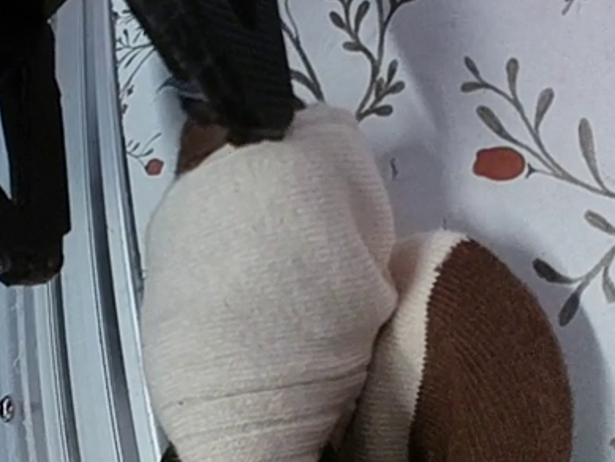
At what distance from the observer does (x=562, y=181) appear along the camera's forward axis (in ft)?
0.304

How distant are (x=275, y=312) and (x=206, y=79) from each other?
3.4 centimetres

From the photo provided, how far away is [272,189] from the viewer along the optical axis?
0.080m

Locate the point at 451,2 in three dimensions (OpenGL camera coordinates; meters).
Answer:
(0.034, 0.051, -0.113)

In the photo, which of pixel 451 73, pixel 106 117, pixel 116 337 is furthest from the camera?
pixel 106 117

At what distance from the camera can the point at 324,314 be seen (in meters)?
0.079

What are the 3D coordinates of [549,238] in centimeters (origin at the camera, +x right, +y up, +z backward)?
(4.4, -0.2, -9.2)

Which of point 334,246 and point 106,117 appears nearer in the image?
point 334,246

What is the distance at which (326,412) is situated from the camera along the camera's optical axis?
0.255ft

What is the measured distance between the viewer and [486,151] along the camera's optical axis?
103 millimetres

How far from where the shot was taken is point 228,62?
0.219ft

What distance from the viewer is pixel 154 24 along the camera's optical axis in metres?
0.064

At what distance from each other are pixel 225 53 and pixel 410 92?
0.060m

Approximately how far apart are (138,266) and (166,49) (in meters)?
0.100

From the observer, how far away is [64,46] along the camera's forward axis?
224mm

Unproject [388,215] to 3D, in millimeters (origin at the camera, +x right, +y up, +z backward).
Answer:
(14, 2, -93)

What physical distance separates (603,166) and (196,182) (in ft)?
0.237

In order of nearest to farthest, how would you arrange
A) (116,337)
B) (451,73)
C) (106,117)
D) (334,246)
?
(334,246), (451,73), (116,337), (106,117)

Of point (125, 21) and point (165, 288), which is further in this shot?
point (125, 21)

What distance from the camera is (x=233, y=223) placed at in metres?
0.080

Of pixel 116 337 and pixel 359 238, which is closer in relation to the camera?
pixel 359 238

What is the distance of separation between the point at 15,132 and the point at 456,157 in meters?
0.098
